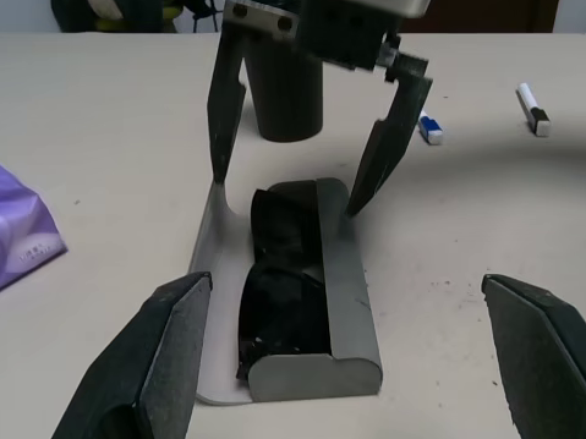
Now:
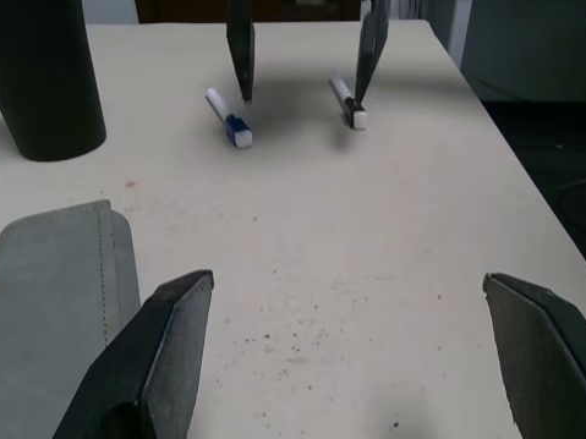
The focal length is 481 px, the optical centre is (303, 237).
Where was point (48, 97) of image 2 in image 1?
[288, 94]
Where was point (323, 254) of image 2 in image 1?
[496, 235]
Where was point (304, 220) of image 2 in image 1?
[482, 207]
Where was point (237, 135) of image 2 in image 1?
[430, 133]
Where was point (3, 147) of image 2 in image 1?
[245, 129]
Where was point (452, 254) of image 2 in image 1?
out of view
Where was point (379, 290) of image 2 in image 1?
[542, 267]
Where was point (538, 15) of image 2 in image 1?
out of view
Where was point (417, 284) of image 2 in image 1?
[577, 267]
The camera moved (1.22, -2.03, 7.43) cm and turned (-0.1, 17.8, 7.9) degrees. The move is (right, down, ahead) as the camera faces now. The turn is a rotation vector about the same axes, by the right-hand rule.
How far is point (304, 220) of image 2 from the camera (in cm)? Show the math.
Same point in image 1: (482, 207)
Lens distortion: small
With the camera's turn undone = (482, 207) rotated by (0.1, -17.8, -7.9) degrees = (320, 195)
Shift in y = 195 − 220 = -25 px
Pixels from centre = 195 − 237 = -42 px
Depth = (focal length × move down − pixels from centre × move ahead) / shift = (481 × (-2.03) − (-42) × 7.43) / (-25) = (-976.43 − (-312.06)) / (-25) = -664.37 / (-25) = 26.6 cm
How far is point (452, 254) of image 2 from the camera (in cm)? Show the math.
Same point in image 1: out of view, so can't triangulate
Estimated depth ≈ 23.4 cm
